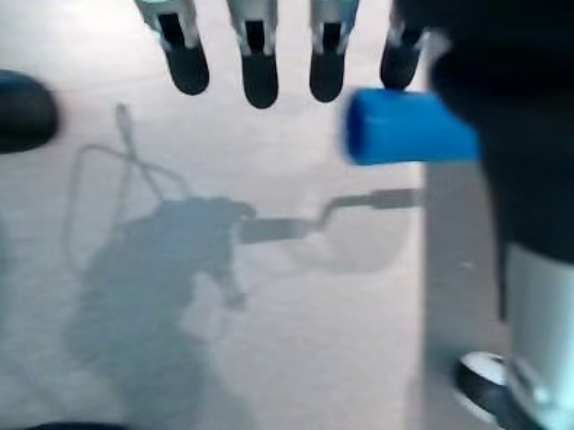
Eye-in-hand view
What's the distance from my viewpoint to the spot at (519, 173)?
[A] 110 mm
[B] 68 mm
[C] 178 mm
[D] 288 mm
[A] 110 mm
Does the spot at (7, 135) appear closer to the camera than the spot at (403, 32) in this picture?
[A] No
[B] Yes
[A] No
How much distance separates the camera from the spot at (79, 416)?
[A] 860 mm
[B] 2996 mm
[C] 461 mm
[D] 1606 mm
[C] 461 mm
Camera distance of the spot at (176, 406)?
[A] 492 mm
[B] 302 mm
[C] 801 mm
[A] 492 mm
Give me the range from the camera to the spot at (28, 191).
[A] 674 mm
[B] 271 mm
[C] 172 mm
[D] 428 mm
[D] 428 mm
